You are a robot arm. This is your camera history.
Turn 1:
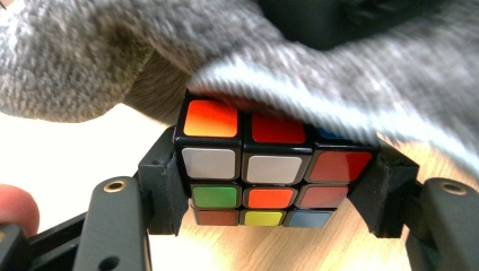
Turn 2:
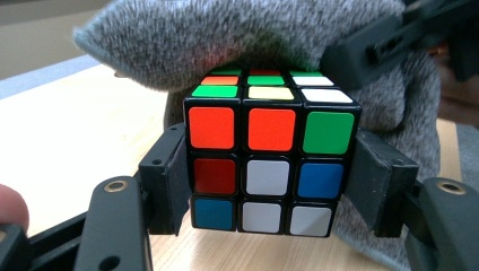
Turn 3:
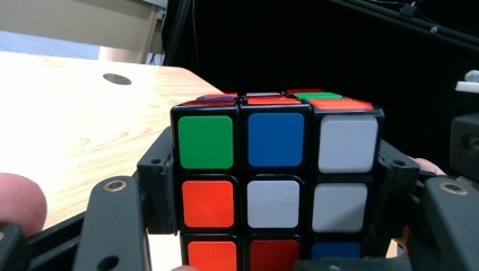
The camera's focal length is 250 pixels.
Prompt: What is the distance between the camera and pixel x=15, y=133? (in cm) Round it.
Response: 24 centimeters.

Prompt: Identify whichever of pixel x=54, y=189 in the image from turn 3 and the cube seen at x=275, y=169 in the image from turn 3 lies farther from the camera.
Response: The more distant is pixel x=54, y=189 in the image from turn 3.

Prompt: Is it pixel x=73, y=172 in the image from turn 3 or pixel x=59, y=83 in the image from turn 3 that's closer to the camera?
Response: Going with pixel x=73, y=172 in the image from turn 3.

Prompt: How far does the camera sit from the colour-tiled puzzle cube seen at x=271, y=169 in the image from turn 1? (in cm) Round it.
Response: Close to 8 centimeters.

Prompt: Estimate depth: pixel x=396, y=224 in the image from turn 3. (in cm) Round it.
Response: It's 8 centimeters away.

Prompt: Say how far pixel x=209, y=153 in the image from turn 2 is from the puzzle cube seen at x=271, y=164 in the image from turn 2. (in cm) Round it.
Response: Roughly 2 centimeters in a straight line.

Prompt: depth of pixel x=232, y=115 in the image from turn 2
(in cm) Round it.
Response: Estimated at 8 centimeters.

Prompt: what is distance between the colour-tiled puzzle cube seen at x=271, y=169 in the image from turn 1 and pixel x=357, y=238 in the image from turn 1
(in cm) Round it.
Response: Approximately 10 centimeters.

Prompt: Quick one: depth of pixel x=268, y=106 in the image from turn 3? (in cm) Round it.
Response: Maybe 7 centimeters.

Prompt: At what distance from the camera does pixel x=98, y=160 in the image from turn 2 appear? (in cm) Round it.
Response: I'd say 27 centimeters.

